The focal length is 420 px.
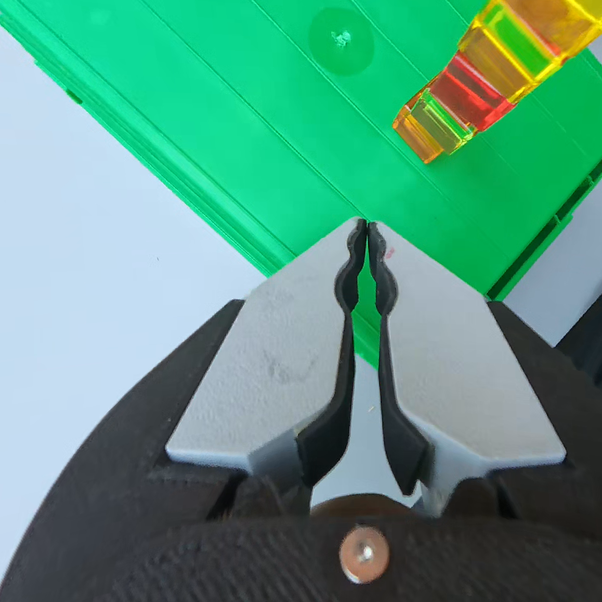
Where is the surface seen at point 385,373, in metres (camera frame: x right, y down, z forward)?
(0.016, 0.013, 0.077)

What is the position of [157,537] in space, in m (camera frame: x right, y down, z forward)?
(-0.018, 0.030, 0.062)

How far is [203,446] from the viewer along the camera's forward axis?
71mm

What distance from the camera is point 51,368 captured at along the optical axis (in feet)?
0.966

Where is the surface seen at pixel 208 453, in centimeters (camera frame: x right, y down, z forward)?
(-1.3, 2.3, 7.0)

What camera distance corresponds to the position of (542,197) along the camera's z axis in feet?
0.620

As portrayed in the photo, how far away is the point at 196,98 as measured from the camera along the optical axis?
0.182 meters

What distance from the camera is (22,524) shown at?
30.4 centimetres

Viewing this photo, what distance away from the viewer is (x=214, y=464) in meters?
0.069

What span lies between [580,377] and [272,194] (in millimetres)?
146

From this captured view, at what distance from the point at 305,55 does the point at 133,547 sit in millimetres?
187

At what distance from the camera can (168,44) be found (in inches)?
7.06

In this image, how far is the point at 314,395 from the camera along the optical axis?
76mm

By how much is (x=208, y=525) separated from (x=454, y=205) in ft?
0.567

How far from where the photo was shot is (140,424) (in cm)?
7.6
